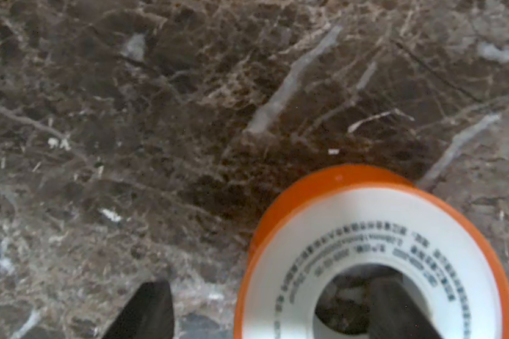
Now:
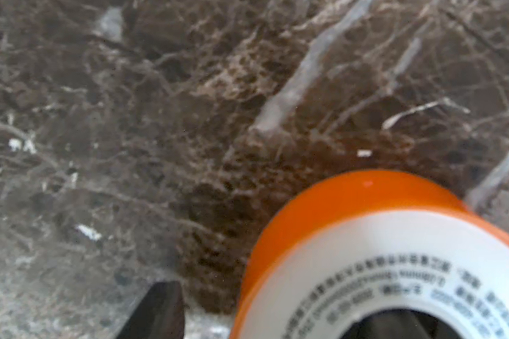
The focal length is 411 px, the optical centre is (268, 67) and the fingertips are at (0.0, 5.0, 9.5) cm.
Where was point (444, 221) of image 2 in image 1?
[401, 196]
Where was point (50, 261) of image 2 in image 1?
[78, 240]
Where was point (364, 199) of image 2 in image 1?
[340, 181]
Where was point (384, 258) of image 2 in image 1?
[357, 225]
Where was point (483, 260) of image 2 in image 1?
[432, 227]
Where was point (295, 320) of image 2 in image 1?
[290, 274]
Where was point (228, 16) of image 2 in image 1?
[228, 42]
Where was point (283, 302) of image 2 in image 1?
[281, 260]
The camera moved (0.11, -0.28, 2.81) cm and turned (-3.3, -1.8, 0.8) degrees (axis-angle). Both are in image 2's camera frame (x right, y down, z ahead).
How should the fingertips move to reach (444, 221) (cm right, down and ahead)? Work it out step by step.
In image 1: (401, 196)
Lens distortion: small
Corrected for the turn = (401, 196) rotated by (3.3, 1.8, -0.8) degrees = (415, 170)
Disparity in y = 170 - 221 = -51 px
Pixels from centre = 170 - 67 = 103 px
Depth = (focal length · move down - pixels from centre · move ahead) / disparity = (411 · (-0.28) - 103 · 2.81) / (-51) = (-115.08 - 289.43) / (-51) = -404.51 / (-51) = 7.9 cm
Right of the camera ≈ 3.4 cm
Down from the camera ≈ 2.8 cm
From the fingertips = (right, down, depth) - fingertips = (3.4, 2.8, 7.9) - (0.0, 5.0, 9.5) = (3.4, -2.2, -1.6) cm
Would closing now pinch that exact spot? no
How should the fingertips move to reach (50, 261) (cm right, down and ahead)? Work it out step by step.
In image 1: (78, 240)
Lens distortion: small
Corrected for the turn = (78, 240) rotated by (3.3, 1.8, -0.8) degrees = (100, 213)
Disparity in x = 100 - 50 = 50 px
Pixels from centre = 100 - 268 = -168 px
Depth = (focal length · move right - pixels from centre · move ahead) / disparity = (411 · 0.11 - (-168) · 2.81) / 50 = (45.21 - (-472.08)) / 50 = 517.29 / 50 = 10.3 cm
Right of the camera ≈ -5.4 cm
Down from the camera ≈ 4.6 cm
From the fingertips = (right, down, depth) - fingertips = (-5.4, 4.6, 10.3) - (0.0, 5.0, 9.5) = (-5.4, -0.4, 0.8) cm
Would closing now pinch that exact spot? no
